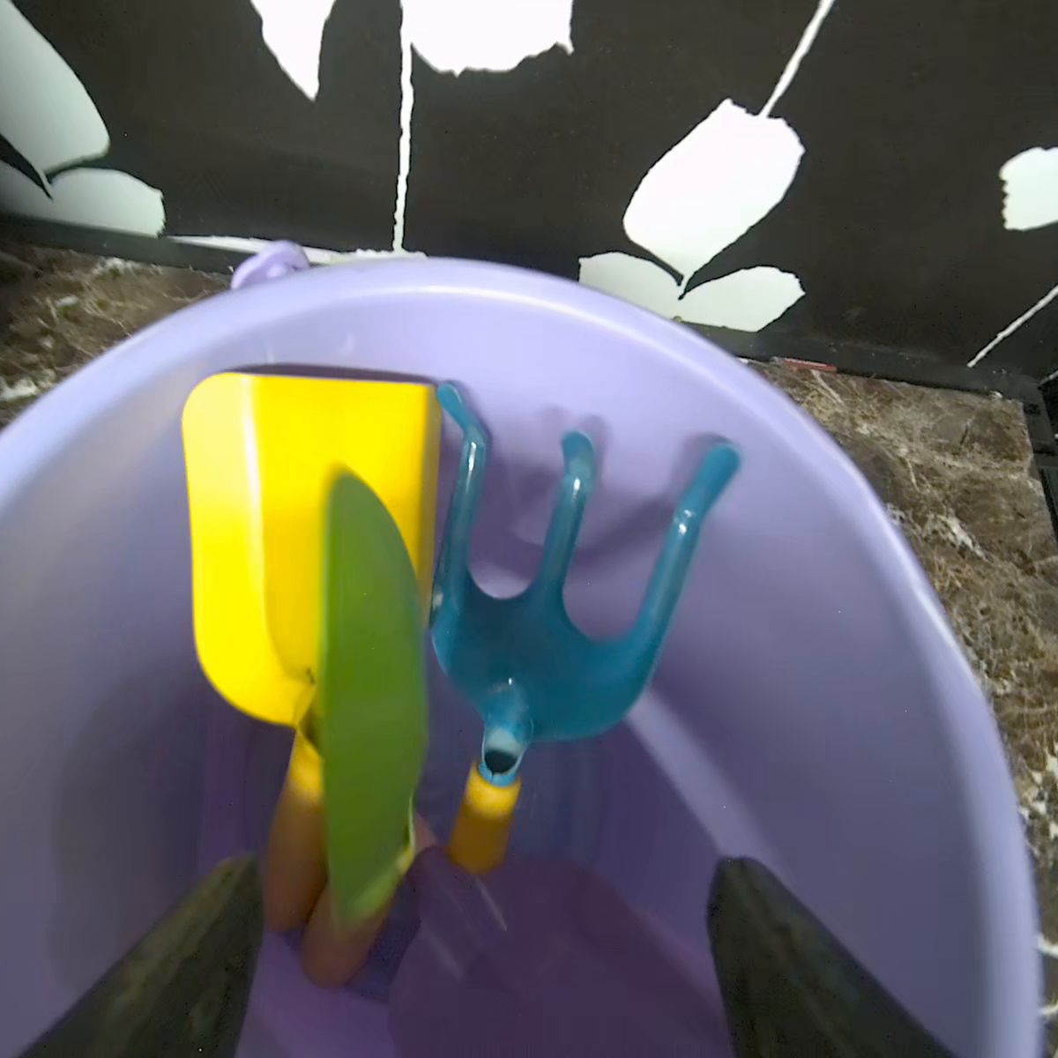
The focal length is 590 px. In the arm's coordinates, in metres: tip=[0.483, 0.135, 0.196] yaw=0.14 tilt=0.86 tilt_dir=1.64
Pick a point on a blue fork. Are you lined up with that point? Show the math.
Blue fork: at (548, 685)
Where the gripper would land if it went straight down: (454, 845)
Error right in the picture ≈ 0.026 m
Error up in the picture ≈ 0.044 m
Picture right, in the arm's axes = (cos(yaw), sin(yaw)) = (cos(0.14), sin(0.14)) = (0.990, 0.140)
Picture up, in the arm's axes = (-sin(yaw), cos(yaw)) = (-0.140, 0.990)
Move = error right × picture right + error up × picture up = 0.026 × (0.990, 0.140) + 0.044 × (-0.140, 0.990) = (0.020, 0.047) m
Goal = tip + move = (0.483, 0.135) + (0.020, 0.047) = (0.503, 0.182) m
Distance to move = √(0.020² + 0.047²) = 0.051 m
Lined up (within 0.02 m)? 0.051 ≥ 0.02, so no
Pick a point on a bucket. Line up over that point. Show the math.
Bucket: at (19, 780)
Where the gripper would land if it went straight down: (454, 845)
Error right in the picture ≈ -0.093 m
Error up in the picture ≈ 0.015 m
Picture right, in the arm's axes = (cos(yaw), sin(yaw)) = (cos(0.14), sin(0.14)) = (0.990, 0.140)
Picture up, in the arm's axes = (-sin(yaw), cos(yaw)) = (-0.140, 0.990)
Move = error right × picture right + error up × picture up = -0.093 × (0.990, 0.140) + 0.015 × (-0.140, 0.990) = (-0.094, 0.002) m
Goal = tip + move = (0.483, 0.135) + (-0.094, 0.002) = (0.389, 0.137) m
Distance to move = √((-0.094)² + 0.002²) = 0.094 m
Lined up before the move (within 0.02 m)? 0.094 ≥ 0.02, so no
